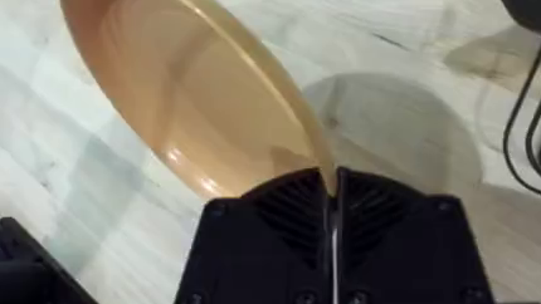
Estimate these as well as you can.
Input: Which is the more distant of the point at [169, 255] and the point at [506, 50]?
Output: The point at [169, 255]
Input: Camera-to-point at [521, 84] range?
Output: 32.2 cm
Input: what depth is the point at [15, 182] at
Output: 62.5 cm
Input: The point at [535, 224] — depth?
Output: 31.1 cm
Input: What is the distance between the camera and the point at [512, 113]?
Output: 32.3 cm
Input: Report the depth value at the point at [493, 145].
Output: 33.0 cm
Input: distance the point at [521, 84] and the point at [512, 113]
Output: 2.3 cm
